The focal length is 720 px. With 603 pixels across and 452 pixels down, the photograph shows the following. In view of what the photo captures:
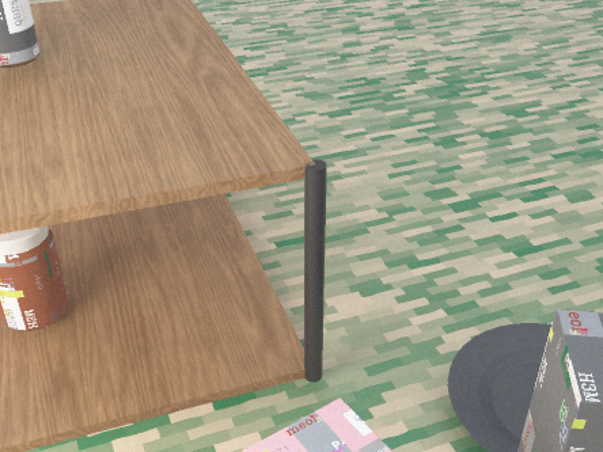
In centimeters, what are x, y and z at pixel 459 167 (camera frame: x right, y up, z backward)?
(20.9, 7.7, -94.8)

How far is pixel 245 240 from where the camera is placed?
31.16 inches

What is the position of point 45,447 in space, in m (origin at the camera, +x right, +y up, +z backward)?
(-0.205, -0.178, -0.572)

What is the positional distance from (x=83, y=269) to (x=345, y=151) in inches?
15.77

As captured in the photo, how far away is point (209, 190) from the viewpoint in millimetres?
498

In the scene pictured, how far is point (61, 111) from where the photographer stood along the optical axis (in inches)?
23.21

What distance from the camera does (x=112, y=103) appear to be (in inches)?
23.72

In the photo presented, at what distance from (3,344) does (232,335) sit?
210mm

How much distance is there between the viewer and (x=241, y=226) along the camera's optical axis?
0.82 meters

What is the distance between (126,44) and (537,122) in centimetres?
62.2

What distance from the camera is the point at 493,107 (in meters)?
1.10

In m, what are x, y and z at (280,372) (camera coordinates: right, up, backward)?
(-0.018, -0.129, -0.626)

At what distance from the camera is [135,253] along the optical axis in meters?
0.77

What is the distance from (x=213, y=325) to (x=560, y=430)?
1.201 ft

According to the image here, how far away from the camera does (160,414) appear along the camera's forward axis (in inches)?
23.56

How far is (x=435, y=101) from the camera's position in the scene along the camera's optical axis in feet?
3.68

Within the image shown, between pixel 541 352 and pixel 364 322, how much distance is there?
0.541 feet
